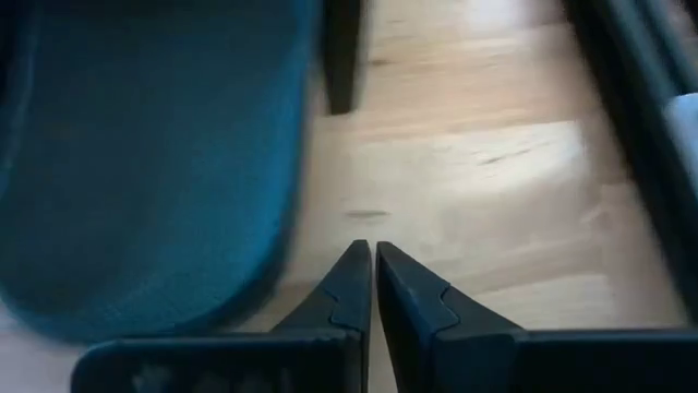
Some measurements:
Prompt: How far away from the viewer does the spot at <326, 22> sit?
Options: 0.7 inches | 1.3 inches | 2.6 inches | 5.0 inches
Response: 5.0 inches

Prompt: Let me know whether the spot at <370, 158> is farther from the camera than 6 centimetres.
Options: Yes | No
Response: Yes

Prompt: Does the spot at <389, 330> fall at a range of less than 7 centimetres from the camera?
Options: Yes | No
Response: No

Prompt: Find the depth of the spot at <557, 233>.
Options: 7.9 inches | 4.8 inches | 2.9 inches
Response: 4.8 inches

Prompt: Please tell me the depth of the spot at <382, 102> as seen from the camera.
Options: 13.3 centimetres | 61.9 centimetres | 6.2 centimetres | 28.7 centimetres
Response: 13.3 centimetres

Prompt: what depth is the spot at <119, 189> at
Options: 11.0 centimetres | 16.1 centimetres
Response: 11.0 centimetres

